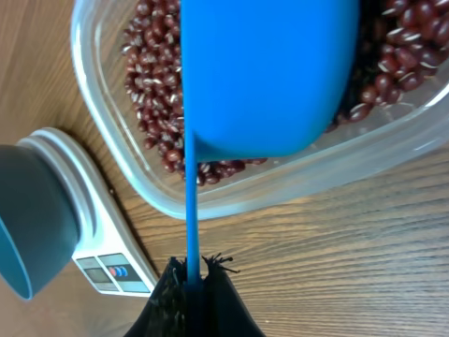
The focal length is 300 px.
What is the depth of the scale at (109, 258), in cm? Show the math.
True size ≈ 21.5 cm
Edges: (38, 130), (129, 295)
Apparent size = √((129 − 38)² + (295 − 130)²) = 188 px
Distance = focal length × true size / apparent size = 300 × 21.5 / 188 = 34.3 cm
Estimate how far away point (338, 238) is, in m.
0.182
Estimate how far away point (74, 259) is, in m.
0.417
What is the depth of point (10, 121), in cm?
43.7
